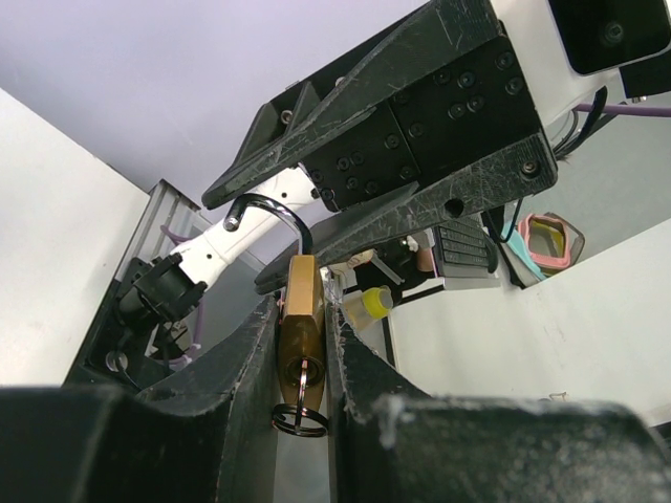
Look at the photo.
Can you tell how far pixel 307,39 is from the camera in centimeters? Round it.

About 71 centimetres.

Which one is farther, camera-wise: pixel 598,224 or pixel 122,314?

Pixel 598,224 is further.

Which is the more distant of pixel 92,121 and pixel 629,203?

That's pixel 629,203.

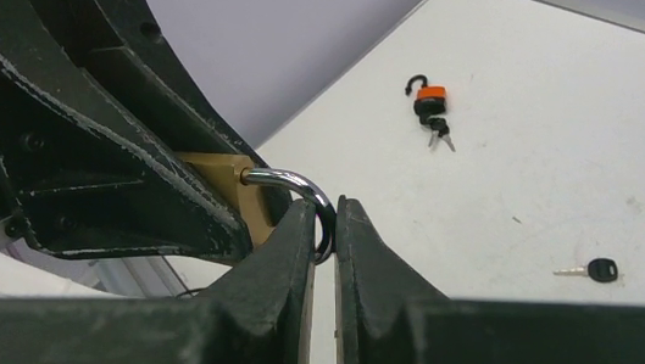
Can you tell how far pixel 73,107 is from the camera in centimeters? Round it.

About 15 centimetres.

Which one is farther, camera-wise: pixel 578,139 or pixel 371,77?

Pixel 371,77 is further.

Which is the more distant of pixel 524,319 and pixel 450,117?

That's pixel 450,117.

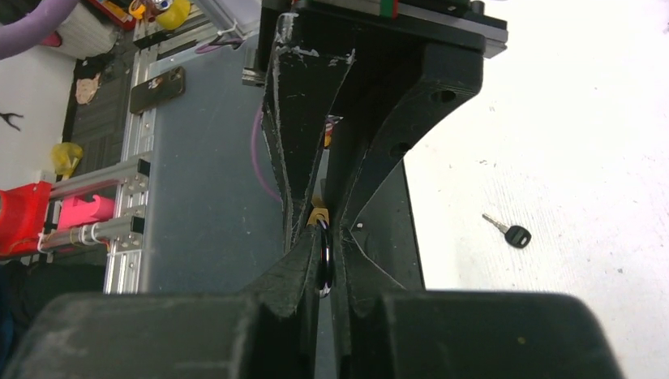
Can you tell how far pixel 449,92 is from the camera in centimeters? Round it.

About 11 centimetres.

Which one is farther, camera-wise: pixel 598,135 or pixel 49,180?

Pixel 49,180 is further.

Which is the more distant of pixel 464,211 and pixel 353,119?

That's pixel 464,211.

